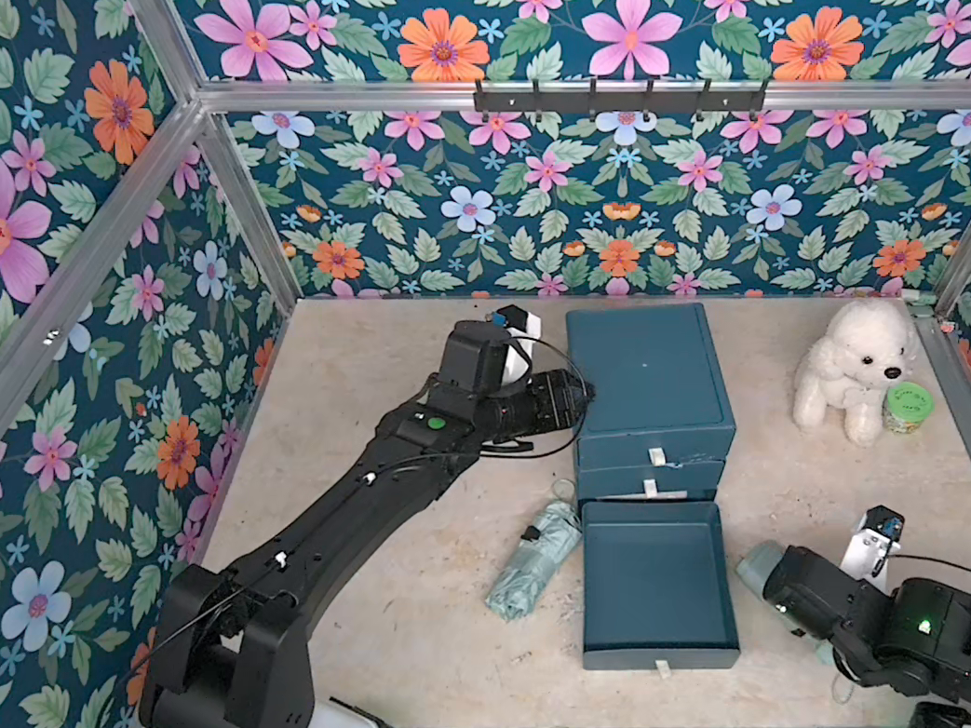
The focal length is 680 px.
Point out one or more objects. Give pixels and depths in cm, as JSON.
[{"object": "white plush dog toy", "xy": [869, 346], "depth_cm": 92.5}, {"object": "black hook rail", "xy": [650, 102], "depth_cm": 93.6}]
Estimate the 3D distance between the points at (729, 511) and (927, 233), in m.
0.606
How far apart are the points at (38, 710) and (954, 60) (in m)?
1.342
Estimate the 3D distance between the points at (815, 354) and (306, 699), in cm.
76.2
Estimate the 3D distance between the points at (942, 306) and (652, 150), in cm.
63.1
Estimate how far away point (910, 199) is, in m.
1.107
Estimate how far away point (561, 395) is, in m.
0.750
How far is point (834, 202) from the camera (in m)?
1.109
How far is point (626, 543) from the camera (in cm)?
92.1
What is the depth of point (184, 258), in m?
0.967
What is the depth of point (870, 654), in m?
0.568
